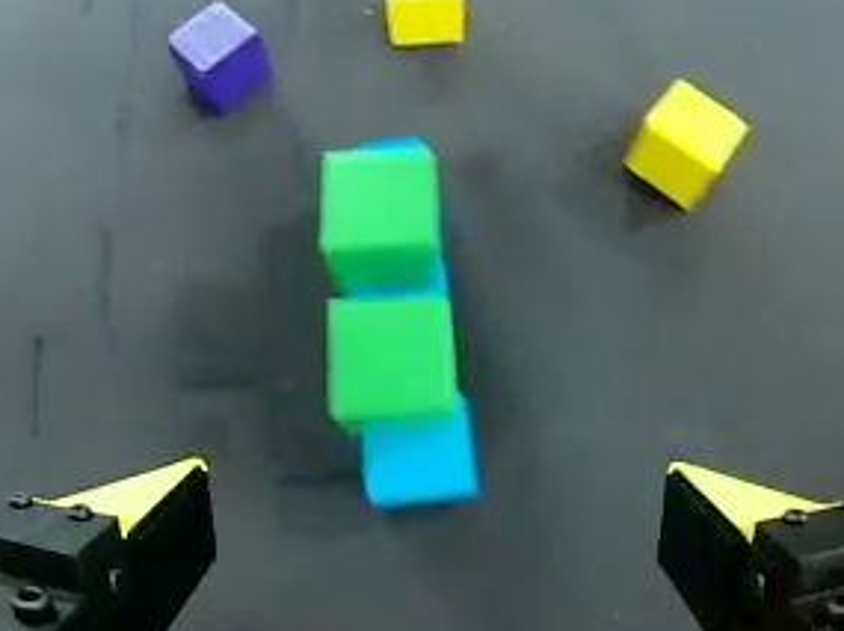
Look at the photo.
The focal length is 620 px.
The green cube located at x=389, y=348 is the destination. Which way should the yellow cube located at x=691, y=134 be pushed: left or right? Answer: left
Can you tell me if the green cube located at x=389, y=348 is narrow enough for a gripper that opens to 2 cm? Answer: no
Which horizontal direction in the frame leads the small purple cube located at x=217, y=51 to the green cube located at x=389, y=348? Answer: right
To reach where the small purple cube located at x=217, y=51 sits, must the green cube located at x=389, y=348 move closer to the camera or farther from the camera? Answer: farther
Say whether the green cube located at x=389, y=348 appears up or down from the yellow cube located at x=691, y=134 in the image. Answer: down
relative to the small purple cube located at x=217, y=51, is the green cube located at x=389, y=348 down or up in the photo Answer: down
